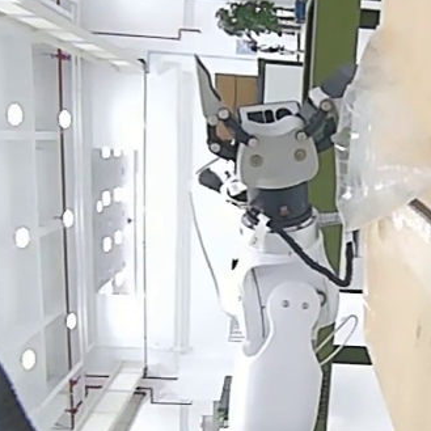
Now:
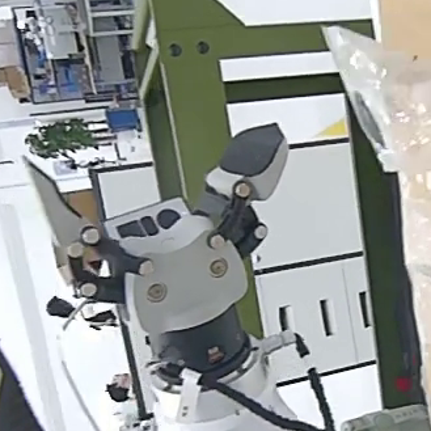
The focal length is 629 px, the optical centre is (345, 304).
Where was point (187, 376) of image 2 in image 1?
[261, 218]
